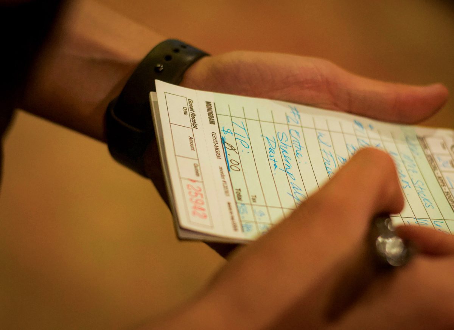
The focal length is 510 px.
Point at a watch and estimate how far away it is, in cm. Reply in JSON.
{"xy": [136, 102], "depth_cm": 26.5}
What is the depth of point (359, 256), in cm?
18.2
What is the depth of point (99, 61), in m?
0.308
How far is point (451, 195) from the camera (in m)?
0.270
